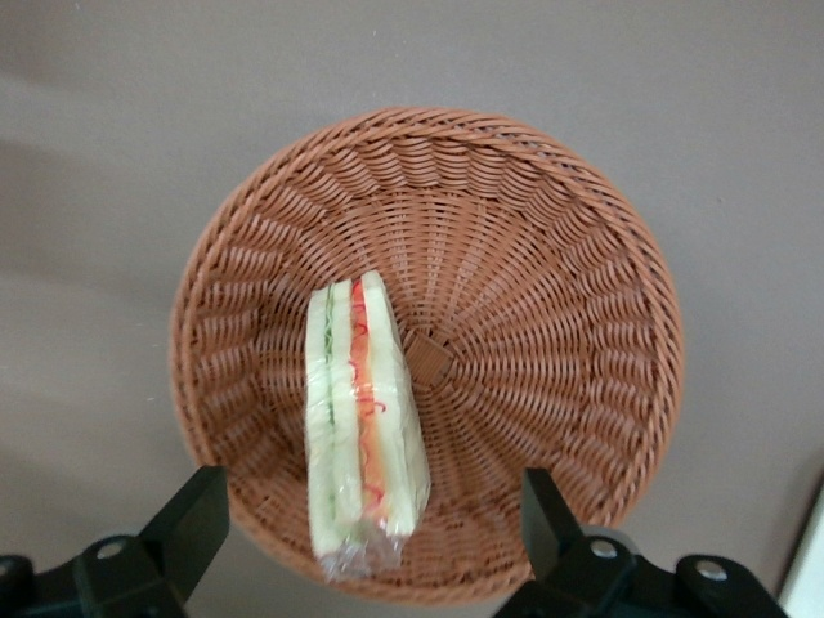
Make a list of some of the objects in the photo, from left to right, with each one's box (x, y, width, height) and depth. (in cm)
- brown wicker basket: [171, 108, 511, 496], 31.7 cm
- wrapped sandwich: [305, 272, 125, 307], 23.5 cm

